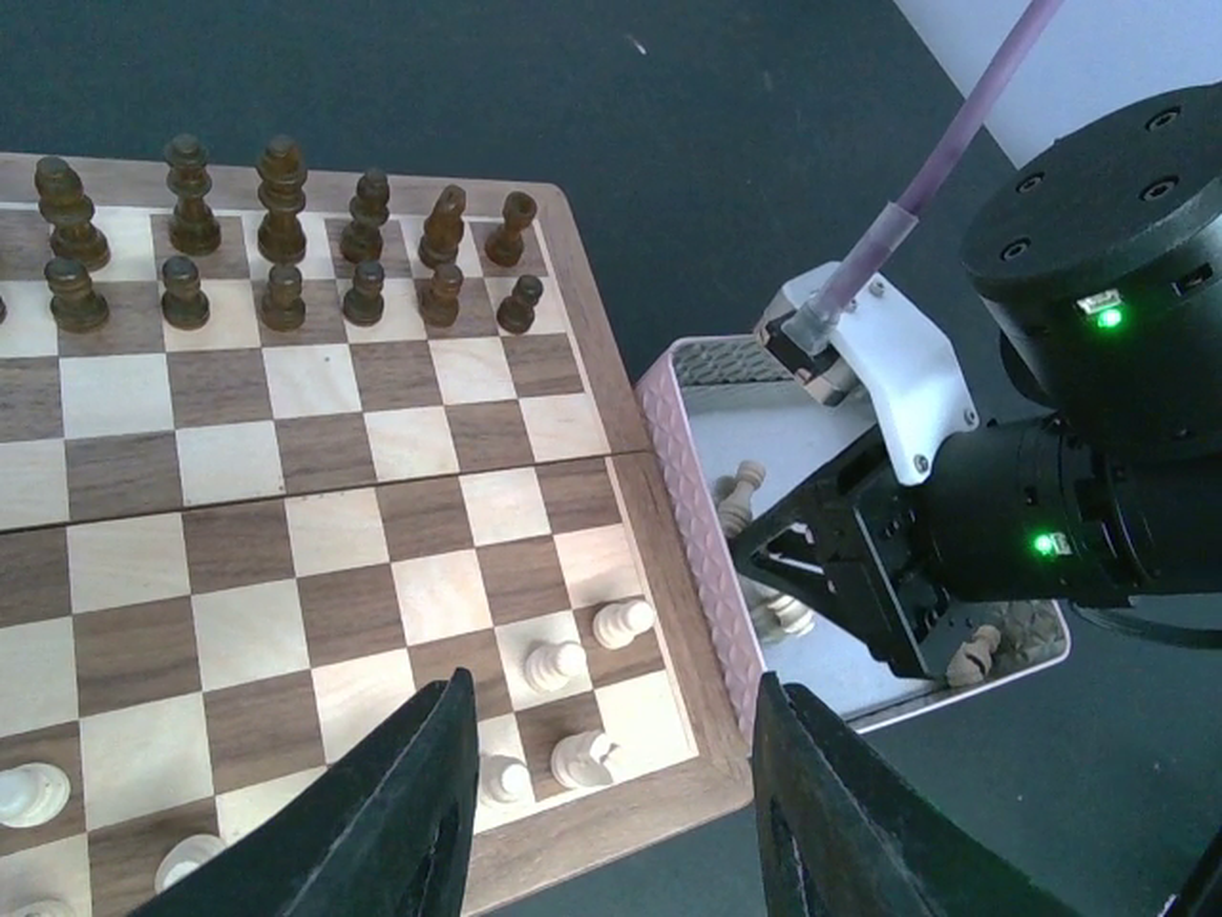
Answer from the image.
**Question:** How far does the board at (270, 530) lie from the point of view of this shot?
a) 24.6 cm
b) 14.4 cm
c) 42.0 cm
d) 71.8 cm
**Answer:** a

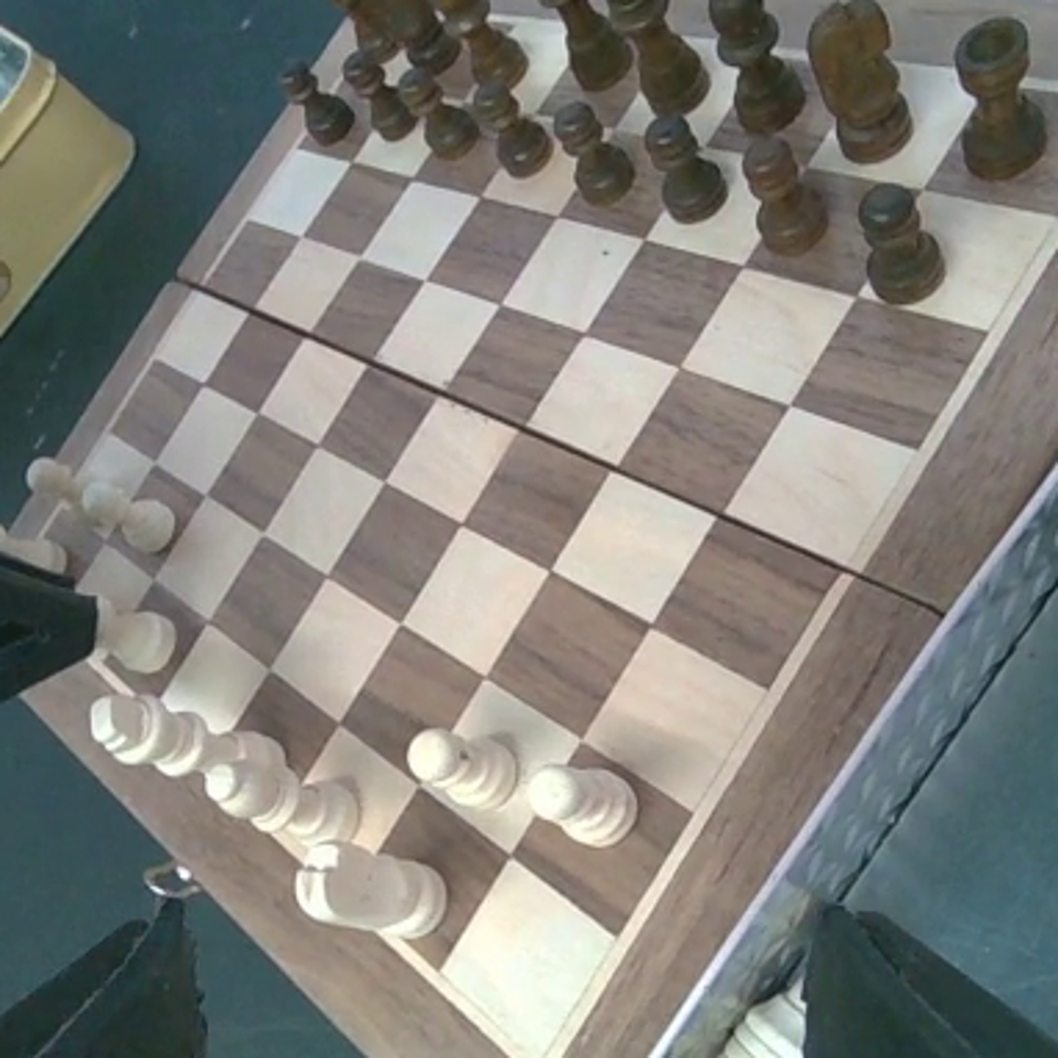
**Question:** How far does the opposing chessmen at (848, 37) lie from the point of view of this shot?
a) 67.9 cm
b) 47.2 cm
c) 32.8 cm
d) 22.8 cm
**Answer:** d

